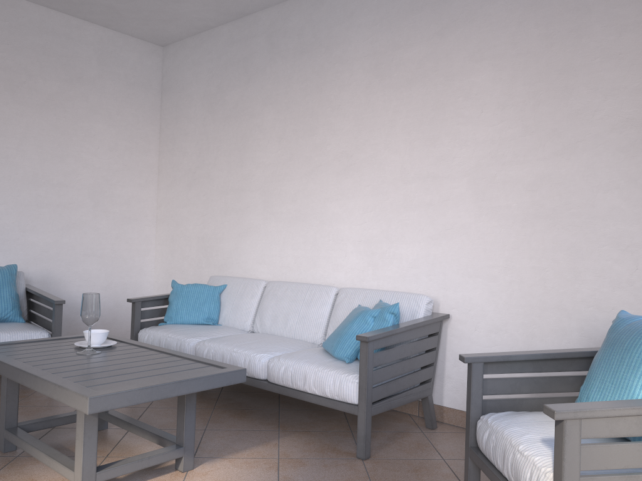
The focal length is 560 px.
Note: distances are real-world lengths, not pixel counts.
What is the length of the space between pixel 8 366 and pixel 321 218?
2.20m

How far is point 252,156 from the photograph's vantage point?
4.47 m

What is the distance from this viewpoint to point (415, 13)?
138 inches

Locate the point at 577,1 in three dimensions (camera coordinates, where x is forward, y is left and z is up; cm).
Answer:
(287, -132, 123)

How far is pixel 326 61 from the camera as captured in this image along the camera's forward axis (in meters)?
3.98

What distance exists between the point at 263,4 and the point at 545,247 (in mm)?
2864

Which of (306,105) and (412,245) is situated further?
(306,105)

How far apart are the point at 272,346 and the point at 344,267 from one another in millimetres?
792

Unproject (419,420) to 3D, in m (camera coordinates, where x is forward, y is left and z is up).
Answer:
(3.32, -0.59, -1.08)

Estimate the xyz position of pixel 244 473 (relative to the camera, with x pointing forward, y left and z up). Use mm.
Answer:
(2460, 340, -1031)

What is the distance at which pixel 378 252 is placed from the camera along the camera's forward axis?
3626mm

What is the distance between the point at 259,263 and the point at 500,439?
272cm

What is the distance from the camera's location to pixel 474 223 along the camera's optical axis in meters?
3.20

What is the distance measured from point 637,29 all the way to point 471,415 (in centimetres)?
201

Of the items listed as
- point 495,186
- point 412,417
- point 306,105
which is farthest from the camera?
point 306,105

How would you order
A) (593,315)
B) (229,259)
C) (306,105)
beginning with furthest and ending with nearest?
(229,259) > (306,105) > (593,315)

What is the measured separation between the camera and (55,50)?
15.1 feet

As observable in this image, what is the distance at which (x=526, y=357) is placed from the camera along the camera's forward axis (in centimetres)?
221

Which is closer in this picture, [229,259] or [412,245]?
[412,245]

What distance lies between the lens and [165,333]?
12.5ft

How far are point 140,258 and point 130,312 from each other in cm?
51

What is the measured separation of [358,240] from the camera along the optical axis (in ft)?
12.3

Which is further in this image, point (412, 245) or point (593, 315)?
point (412, 245)
